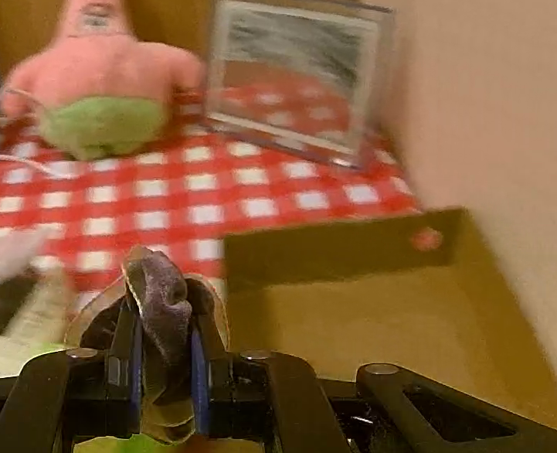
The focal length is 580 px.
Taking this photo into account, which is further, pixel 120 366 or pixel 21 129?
pixel 21 129

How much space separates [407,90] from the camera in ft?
2.02

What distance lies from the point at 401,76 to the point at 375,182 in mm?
121

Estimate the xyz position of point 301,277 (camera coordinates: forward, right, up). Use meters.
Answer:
(0.495, 0.020, -0.043)

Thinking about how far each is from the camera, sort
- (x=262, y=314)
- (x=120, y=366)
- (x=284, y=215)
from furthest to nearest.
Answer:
(x=284, y=215) > (x=262, y=314) > (x=120, y=366)

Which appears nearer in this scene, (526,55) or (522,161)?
(526,55)

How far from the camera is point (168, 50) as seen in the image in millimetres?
660

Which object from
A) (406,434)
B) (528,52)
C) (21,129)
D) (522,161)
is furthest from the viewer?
(21,129)

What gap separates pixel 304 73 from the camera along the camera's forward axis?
618mm

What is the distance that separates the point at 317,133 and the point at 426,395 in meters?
0.56

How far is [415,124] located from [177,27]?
345 mm

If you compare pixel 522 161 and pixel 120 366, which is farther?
pixel 522 161

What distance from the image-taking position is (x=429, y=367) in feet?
1.41

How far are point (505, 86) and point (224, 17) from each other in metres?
0.36

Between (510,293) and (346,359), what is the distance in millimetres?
134

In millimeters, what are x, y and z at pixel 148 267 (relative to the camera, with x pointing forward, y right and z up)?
(130, -29, -9)

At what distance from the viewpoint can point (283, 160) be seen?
2.142 ft

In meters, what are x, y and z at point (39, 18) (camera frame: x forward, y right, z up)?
(0.688, -0.311, 0.277)

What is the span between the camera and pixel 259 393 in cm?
10.0

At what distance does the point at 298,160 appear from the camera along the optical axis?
656mm

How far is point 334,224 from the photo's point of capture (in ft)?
1.54

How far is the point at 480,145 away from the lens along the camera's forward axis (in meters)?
0.45

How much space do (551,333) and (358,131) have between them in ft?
1.05
